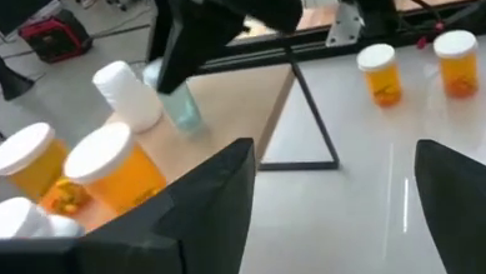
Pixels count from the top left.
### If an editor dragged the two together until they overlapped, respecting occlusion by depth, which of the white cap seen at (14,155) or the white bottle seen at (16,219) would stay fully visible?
the white bottle

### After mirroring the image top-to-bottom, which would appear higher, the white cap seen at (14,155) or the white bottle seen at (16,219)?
the white bottle

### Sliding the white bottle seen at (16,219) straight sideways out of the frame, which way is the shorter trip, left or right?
left

